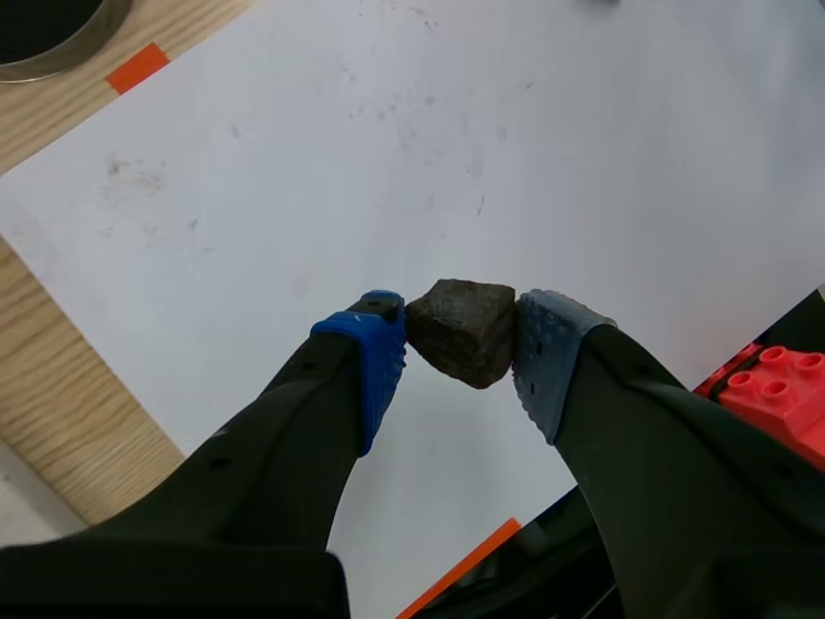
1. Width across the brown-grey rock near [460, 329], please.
2.7 centimetres, roughly.
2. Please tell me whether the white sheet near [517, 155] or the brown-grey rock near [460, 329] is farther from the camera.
My answer is the white sheet.
